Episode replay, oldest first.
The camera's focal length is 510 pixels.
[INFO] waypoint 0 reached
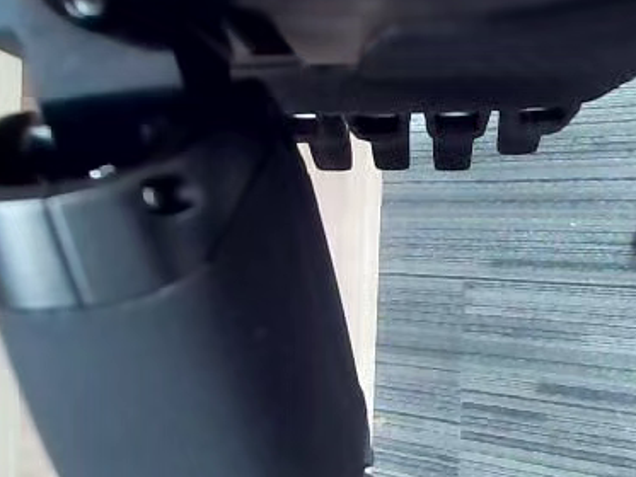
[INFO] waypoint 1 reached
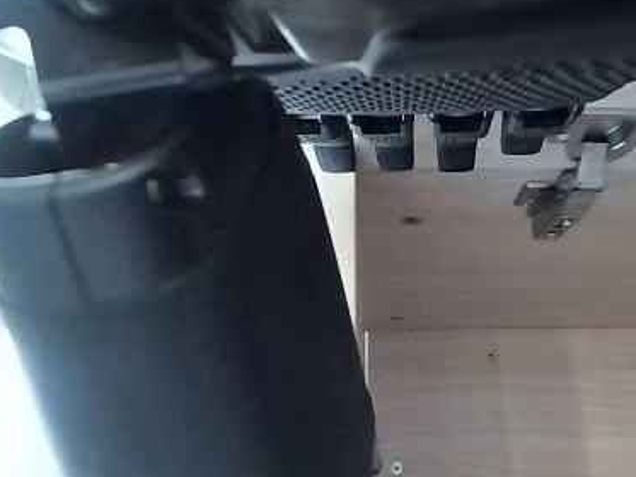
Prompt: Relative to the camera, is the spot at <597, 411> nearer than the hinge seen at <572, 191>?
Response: No.

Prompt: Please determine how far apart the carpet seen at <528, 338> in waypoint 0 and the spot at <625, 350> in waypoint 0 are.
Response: About 0.105 metres.

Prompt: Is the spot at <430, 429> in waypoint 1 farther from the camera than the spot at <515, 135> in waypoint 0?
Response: Yes.

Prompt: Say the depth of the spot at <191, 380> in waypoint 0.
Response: About 0.061 metres.

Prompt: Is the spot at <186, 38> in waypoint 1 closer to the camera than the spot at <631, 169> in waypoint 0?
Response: Yes.

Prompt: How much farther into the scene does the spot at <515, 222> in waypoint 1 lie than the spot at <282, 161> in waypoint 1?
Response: About 0.194 metres.

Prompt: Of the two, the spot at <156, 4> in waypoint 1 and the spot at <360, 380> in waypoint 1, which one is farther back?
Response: The spot at <360, 380> in waypoint 1.

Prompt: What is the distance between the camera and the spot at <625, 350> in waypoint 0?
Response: About 0.521 metres.

